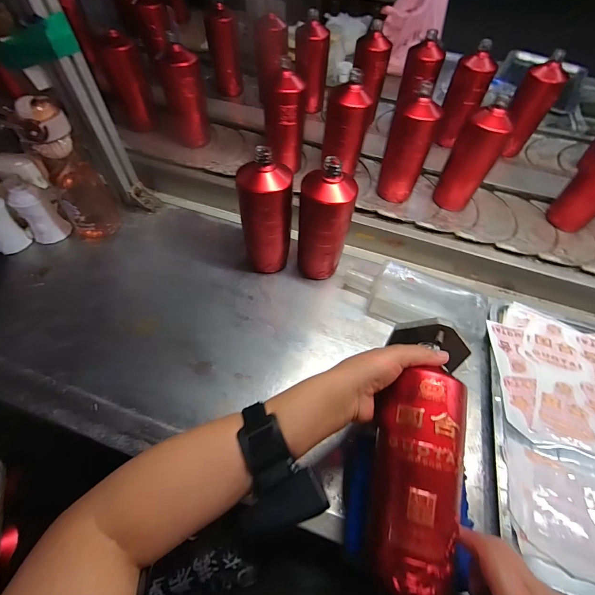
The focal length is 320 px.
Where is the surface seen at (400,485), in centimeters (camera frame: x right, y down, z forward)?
(9.5, 17.1, 30.5)

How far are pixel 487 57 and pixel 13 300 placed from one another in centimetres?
101.1

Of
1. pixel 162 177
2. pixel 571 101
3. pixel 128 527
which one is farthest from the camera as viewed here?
pixel 571 101

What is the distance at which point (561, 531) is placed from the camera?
38.3 centimetres

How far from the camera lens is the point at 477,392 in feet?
1.581

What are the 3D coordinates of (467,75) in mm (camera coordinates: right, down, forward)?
(376, -490, 666)

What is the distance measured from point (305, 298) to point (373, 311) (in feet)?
0.385

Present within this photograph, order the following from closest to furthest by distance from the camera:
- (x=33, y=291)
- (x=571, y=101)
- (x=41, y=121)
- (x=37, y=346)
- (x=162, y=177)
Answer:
(x=41, y=121) → (x=37, y=346) → (x=33, y=291) → (x=162, y=177) → (x=571, y=101)

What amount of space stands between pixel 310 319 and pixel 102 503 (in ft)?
1.138

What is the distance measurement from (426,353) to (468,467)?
21.4 centimetres

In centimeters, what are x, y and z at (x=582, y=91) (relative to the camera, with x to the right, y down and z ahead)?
(98.8, -71.5, 103.6)

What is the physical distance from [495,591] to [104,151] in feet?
2.496

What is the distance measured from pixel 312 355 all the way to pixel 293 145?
44.4cm

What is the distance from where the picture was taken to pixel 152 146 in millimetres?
756

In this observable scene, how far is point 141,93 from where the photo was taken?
72.5cm

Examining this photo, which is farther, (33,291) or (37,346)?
(33,291)

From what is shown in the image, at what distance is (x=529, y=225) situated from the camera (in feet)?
2.119

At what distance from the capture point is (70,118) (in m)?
0.522

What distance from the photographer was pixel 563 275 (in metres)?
0.562

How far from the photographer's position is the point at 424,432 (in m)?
0.302

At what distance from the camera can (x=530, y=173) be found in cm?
75.3

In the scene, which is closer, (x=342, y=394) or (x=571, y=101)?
(x=342, y=394)

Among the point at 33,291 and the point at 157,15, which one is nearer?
the point at 33,291
